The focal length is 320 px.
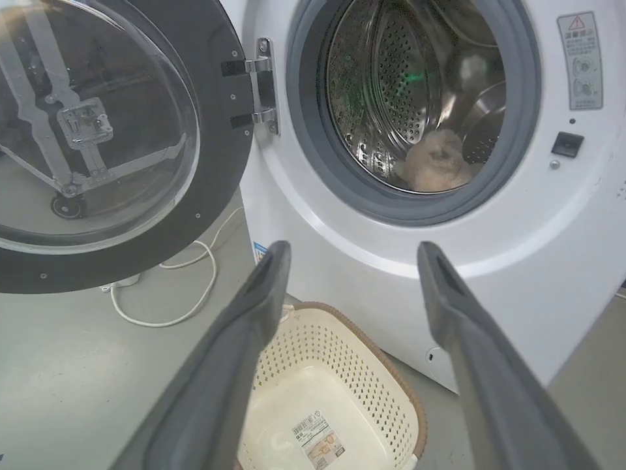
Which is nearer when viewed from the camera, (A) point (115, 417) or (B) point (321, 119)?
(B) point (321, 119)

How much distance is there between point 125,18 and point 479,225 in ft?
1.544

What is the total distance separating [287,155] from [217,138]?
12.2 cm

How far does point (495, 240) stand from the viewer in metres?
0.375

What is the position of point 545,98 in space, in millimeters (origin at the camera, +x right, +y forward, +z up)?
(221, 278, 131)

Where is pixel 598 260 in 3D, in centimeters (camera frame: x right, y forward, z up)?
(29.0, 29.2, -2.6)

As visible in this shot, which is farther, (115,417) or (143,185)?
(115,417)

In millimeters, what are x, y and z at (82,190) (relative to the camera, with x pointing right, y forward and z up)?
(-261, 380, 51)

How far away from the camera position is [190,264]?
3.011ft

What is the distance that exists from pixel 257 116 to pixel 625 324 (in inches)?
36.04

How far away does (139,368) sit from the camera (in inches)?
26.25

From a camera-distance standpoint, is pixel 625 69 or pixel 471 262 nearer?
pixel 625 69

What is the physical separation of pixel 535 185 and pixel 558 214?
0.039m

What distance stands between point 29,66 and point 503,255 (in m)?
0.541

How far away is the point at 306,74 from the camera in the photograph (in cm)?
46.6

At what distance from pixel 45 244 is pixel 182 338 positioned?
39.4cm

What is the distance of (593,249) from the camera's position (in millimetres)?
291

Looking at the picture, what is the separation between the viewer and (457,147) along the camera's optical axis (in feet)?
1.702

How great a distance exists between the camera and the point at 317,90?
0.506 metres

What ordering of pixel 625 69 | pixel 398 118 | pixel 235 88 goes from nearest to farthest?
pixel 625 69
pixel 235 88
pixel 398 118

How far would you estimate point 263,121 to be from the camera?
20.48 inches

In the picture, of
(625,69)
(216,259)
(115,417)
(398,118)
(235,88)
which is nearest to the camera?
(625,69)

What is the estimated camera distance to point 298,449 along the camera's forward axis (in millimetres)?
517
